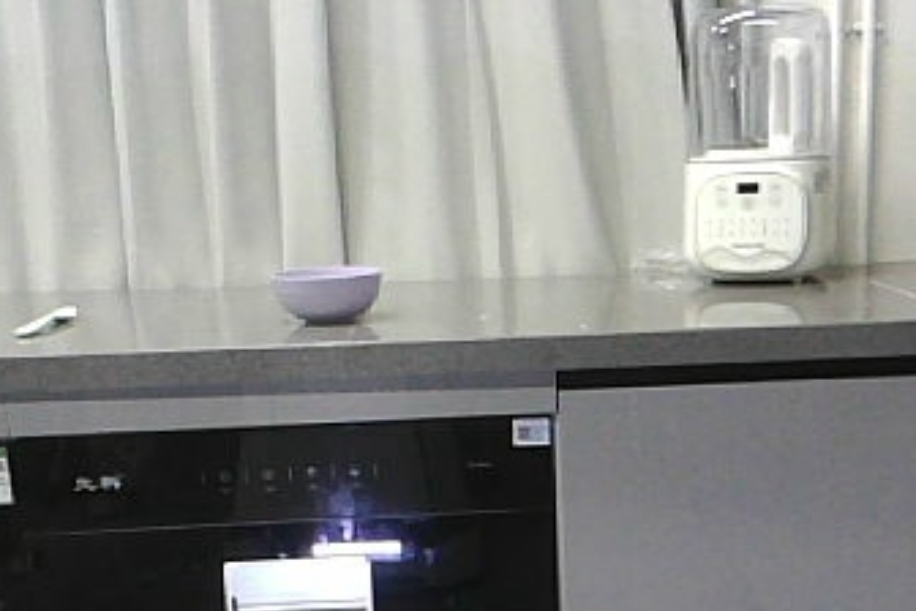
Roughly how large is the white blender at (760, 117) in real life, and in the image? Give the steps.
Physical size ≈ 36.7 cm
Edges: (760, 6), (760, 276)
Apparent size = 276 - 6 = 270 px
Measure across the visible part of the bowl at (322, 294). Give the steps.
Physical size ≈ 10.8 cm
Edges: (279, 294), (374, 294)
Apparent size = 374 - 279 = 95 px
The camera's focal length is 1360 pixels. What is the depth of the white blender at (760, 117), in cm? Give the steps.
Distance = focal length * physical size / apparent size = 1360 * 36.7 / 270 = 184.9 cm
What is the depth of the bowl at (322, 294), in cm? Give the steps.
Distance = focal length * physical size / apparent size = 1360 * 10.8 / 95 = 154.6 cm
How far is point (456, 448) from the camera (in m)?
1.507
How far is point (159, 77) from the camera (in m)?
1.990
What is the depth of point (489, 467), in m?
1.515
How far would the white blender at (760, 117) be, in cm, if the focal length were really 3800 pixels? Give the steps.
Distance = focal length * physical size / apparent size = 3800 * 36.7 / 270 = 516.5 cm
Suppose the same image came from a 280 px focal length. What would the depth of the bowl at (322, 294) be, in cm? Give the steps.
Distance = focal length * physical size / apparent size = 280 * 10.8 / 95 = 31.8 cm
